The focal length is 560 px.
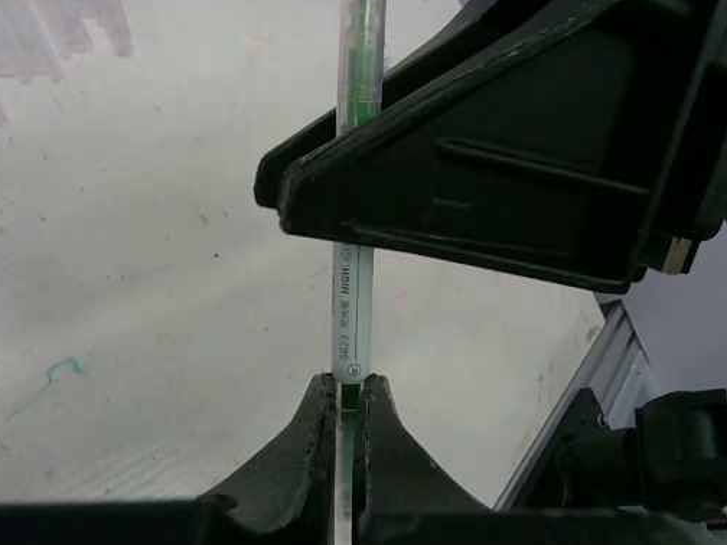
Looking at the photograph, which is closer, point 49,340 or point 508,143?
point 508,143

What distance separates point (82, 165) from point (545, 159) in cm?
23.1

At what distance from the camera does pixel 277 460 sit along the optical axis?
0.288 feet

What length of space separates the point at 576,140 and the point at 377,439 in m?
0.08

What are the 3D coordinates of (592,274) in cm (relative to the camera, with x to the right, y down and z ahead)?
(5.3, 0.1, 12.9)

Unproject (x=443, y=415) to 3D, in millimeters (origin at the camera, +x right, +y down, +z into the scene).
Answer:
(58, 103, 399)

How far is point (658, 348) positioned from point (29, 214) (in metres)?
0.70

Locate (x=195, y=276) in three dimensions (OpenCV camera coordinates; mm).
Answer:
(-87, 2, 296)

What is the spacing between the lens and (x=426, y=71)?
0.464 feet

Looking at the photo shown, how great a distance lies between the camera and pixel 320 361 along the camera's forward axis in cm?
33.7

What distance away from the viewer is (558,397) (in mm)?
526

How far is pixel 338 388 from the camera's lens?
0.13 m

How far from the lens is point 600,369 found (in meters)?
0.60

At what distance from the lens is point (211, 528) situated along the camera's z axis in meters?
0.03

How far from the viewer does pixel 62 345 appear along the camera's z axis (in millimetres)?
242

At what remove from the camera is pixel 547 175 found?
121mm

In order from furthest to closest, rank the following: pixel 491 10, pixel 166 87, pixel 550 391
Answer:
pixel 550 391 → pixel 166 87 → pixel 491 10

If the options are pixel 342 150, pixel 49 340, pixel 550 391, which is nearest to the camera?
pixel 342 150

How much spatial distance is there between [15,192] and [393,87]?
0.19m

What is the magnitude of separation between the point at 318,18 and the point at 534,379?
35.7 centimetres

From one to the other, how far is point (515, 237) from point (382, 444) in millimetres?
59

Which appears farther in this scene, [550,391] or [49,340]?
[550,391]
